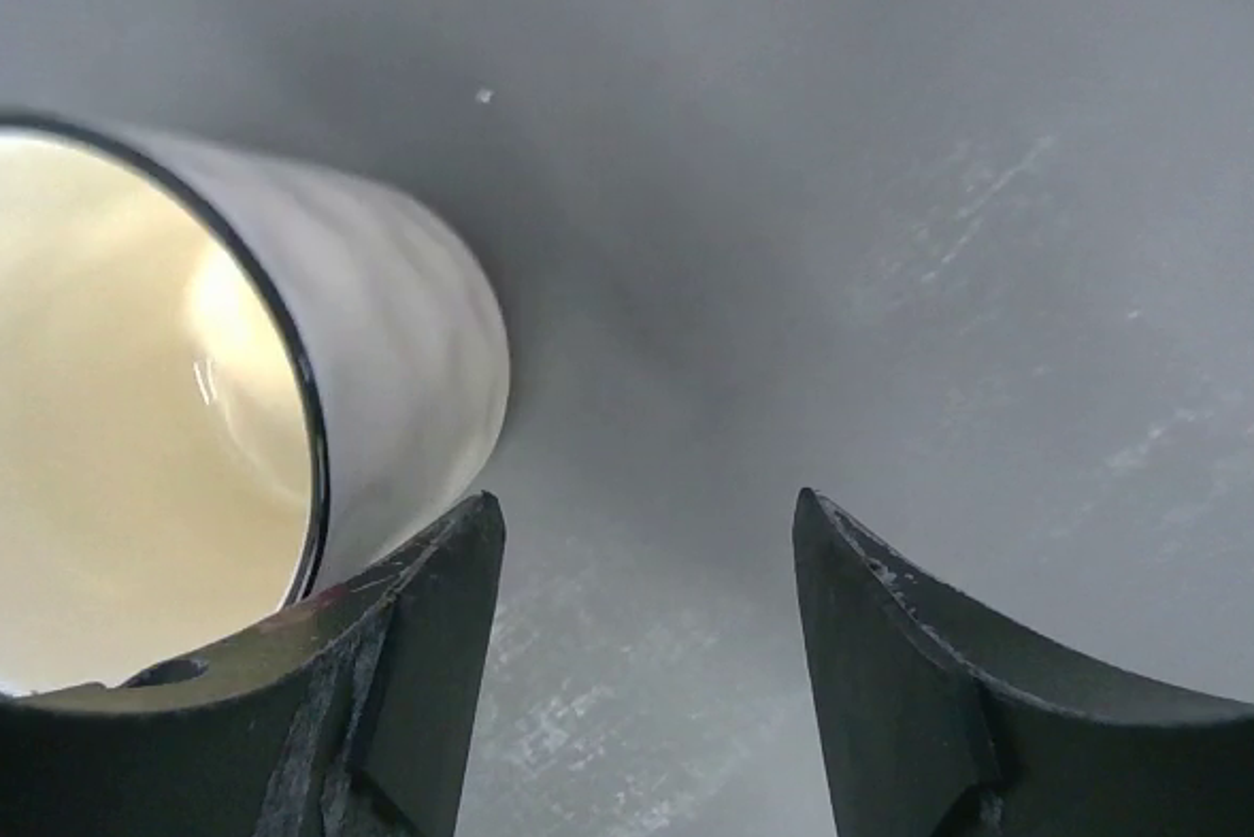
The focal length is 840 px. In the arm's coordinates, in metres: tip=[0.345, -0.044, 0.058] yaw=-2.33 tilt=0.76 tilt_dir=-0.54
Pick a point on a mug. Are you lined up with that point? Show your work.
Mug: at (250, 348)
Going straight down, the gripper lands at: (687, 465)
Error right in the picture ≈ -0.101 m
Error up in the picture ≈ 0.025 m
Picture right, in the arm's axes = (cos(yaw), sin(yaw)) = (cos(-2.33), sin(-2.33)) = (-0.688, -0.725)
Picture up, in the arm's axes = (-sin(yaw), cos(yaw)) = (0.725, -0.688)
Move = error right * picture right + error up * picture up = -0.101 * (-0.688, -0.725) + 0.025 * (0.725, -0.688) = (0.088, 0.056) m
Target = tip + move = (0.345, -0.044) + (0.088, 0.056) = (0.433, 0.012) m
Distance to move = sqrt(0.088^2 + 0.056^2) = 0.104 m
Lined up (within 0.02 m)? 0.104 >= 0.02, so no
